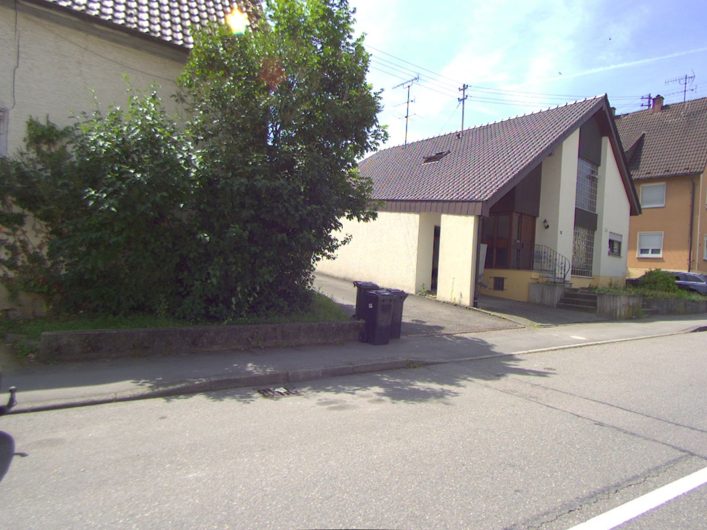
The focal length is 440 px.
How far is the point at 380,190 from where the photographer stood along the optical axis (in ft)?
58.0

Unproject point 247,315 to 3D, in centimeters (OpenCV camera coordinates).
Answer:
(-188, 85, 766)

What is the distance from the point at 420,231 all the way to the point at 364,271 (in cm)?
330

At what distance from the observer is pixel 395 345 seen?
7.89 metres

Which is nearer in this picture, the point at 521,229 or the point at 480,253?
the point at 480,253

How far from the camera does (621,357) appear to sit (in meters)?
7.85

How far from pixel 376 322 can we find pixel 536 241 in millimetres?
11758

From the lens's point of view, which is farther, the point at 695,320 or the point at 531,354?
the point at 695,320

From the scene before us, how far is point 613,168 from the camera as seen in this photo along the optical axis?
20.2 m

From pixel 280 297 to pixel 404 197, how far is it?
819 centimetres

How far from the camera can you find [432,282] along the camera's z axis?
16.4 meters

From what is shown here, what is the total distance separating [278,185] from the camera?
6875 mm

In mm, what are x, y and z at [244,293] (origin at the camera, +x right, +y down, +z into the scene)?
(-1940, 482, 7708)

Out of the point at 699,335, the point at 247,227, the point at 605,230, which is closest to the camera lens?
the point at 247,227

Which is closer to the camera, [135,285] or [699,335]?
[135,285]

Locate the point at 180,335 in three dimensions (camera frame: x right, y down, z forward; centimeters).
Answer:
(-259, 101, 652)

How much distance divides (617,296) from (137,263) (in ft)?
43.8

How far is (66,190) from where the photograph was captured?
7238mm

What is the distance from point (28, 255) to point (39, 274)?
13.8 inches

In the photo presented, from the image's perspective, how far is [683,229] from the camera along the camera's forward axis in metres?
24.4

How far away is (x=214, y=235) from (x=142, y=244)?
1.10 m

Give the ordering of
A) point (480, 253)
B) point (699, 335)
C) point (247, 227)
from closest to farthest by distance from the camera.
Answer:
point (247, 227)
point (699, 335)
point (480, 253)

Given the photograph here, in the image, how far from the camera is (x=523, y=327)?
1033 cm
